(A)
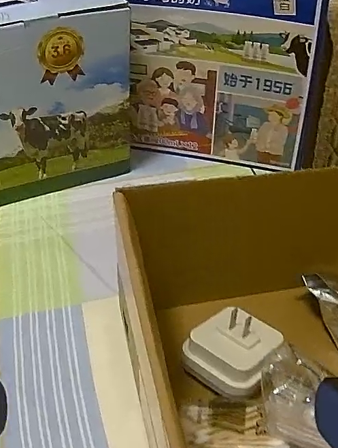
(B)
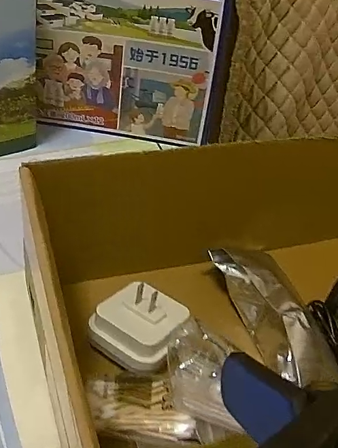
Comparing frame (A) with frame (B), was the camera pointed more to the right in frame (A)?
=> No.
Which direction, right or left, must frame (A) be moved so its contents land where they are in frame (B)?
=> Left.
